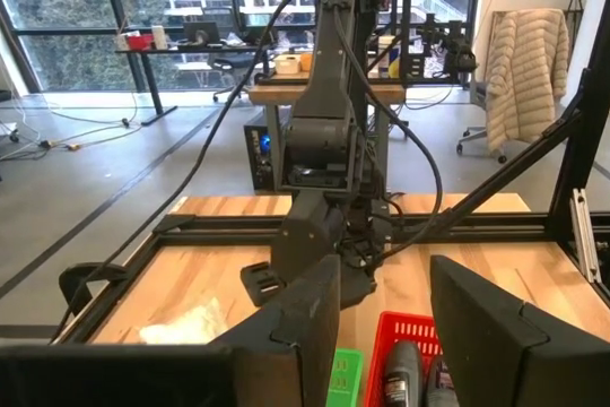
**Must the jaws be moved left so they line up with the red basket seen at column 401, row 327?**
no

**In 3D, how far are the fingertips from the green basket seen at column 346, row 374? Round it.**
about 32 cm

**Along the approach axis, how far is the red basket seen at column 401, row 327 ahead of the jaws? Round it.**
about 27 cm

**Q: Based on the wrist camera image, which vertical direction must the end effector shift to point directly at the red basket seen at column 401, row 327?**
down

